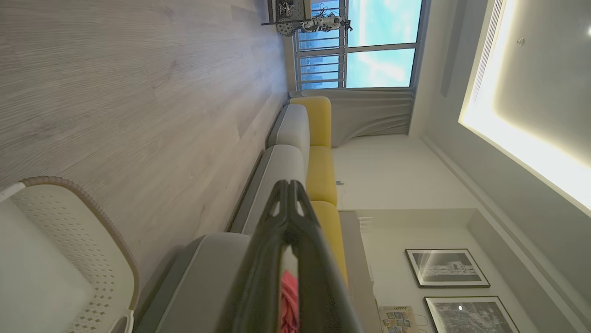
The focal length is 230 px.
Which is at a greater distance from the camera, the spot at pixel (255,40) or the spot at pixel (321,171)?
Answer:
The spot at pixel (321,171)
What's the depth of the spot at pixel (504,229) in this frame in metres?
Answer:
2.16 metres
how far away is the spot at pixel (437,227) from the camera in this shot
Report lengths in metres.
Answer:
2.56 metres
